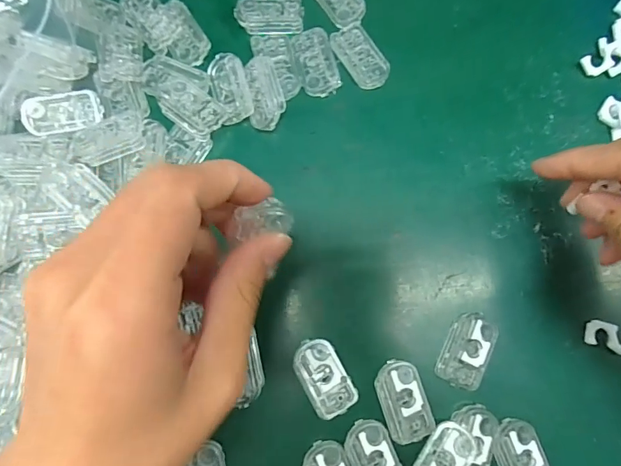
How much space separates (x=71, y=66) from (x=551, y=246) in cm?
26.7

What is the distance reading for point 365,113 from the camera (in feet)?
0.767

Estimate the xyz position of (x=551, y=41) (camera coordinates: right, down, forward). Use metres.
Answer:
(0.140, -0.111, 0.237)

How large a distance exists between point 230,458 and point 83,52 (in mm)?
247

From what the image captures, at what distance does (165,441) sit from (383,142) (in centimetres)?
17.3

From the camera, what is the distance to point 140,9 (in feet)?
0.779

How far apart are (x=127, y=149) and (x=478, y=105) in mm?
188

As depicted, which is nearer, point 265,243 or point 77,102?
point 265,243

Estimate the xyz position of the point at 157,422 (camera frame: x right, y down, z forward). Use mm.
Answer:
(-42, 52, 119)

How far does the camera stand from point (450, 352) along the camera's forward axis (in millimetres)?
204

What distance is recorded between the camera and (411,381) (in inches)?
7.96

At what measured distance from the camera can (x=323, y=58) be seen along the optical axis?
235 mm

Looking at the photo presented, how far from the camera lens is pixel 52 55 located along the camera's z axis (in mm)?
221

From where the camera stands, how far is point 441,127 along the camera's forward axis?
0.230 meters

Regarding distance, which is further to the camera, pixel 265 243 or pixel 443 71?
pixel 443 71

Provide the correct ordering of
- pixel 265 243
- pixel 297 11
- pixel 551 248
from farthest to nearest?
pixel 297 11 > pixel 551 248 > pixel 265 243

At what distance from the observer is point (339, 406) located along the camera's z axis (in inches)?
7.97

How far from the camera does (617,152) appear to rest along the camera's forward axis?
154 mm

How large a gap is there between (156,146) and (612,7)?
27.0 centimetres

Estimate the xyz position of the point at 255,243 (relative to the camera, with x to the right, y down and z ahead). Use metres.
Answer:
(-0.019, 0.004, 0.147)

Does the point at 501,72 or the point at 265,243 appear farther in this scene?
the point at 501,72

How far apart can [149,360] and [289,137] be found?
0.152 metres

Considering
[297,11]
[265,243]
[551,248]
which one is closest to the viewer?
[265,243]
